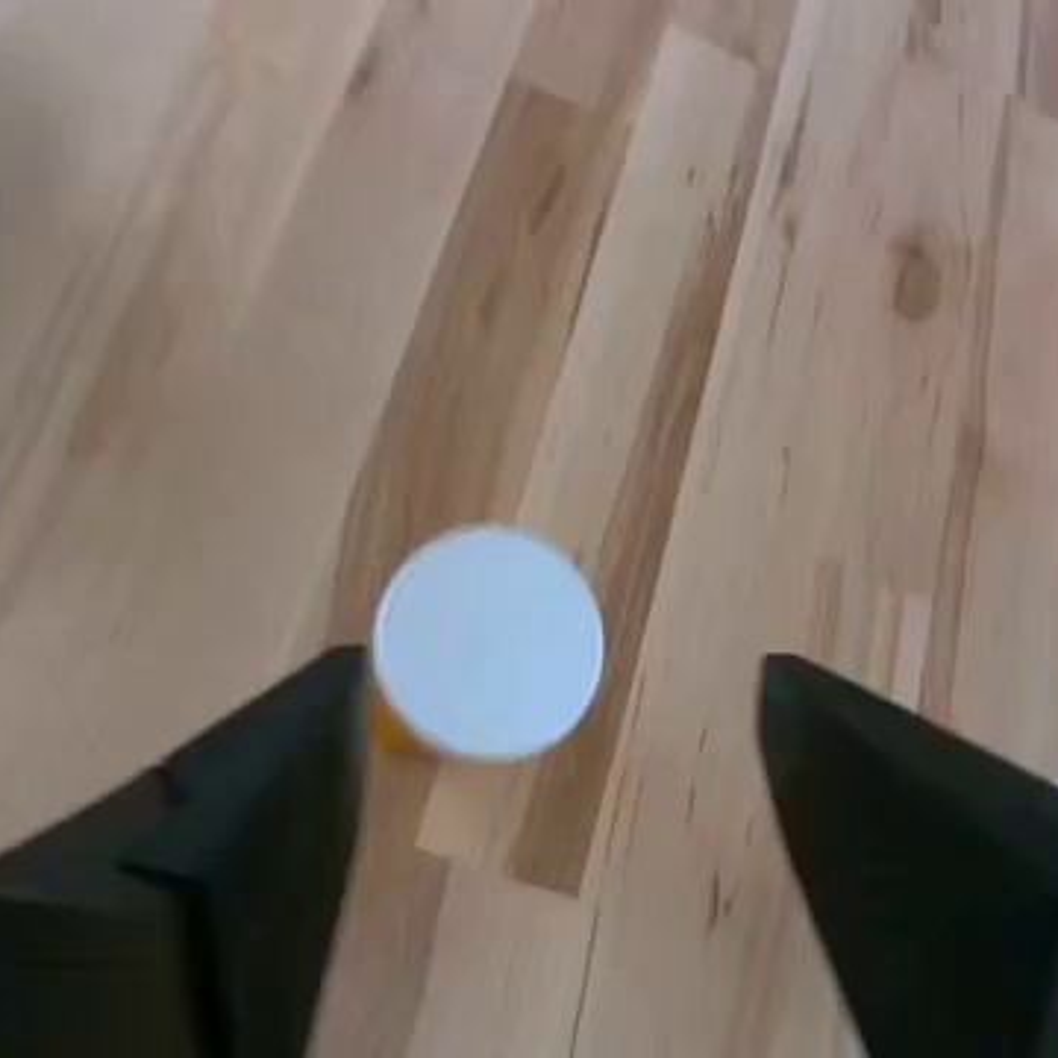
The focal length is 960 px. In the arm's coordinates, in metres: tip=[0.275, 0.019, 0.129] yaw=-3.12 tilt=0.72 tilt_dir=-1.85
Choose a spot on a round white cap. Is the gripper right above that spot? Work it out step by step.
Round white cap: pixel (489, 621)
Going straight down, the gripper lands at: (451, 765)
Gap right in the picture: about 0.007 m
Gap up in the picture: about 0.027 m
Picture right, in the arm's axes = (cos(yaw), sin(yaw)) = (cos(-3.12), sin(-3.12)) = (-1.000, -0.022)
Picture up, in the arm's axes = (-sin(yaw), cos(yaw)) = (0.022, -1.000)
Move = gap right * picture right + gap up * picture up = 0.007 * (-1.000, -0.022) + 0.027 * (0.022, -1.000) = (-0.006, -0.027) m
Goal = tip + move = (0.275, 0.019) + (-0.006, -0.027) = (0.269, -0.008) m
Length of the move = sqrt((-0.006)^2 + (-0.027)^2) = 0.028 m
Lined up (within 0.02 m)? 0.028 >= 0.02, so no
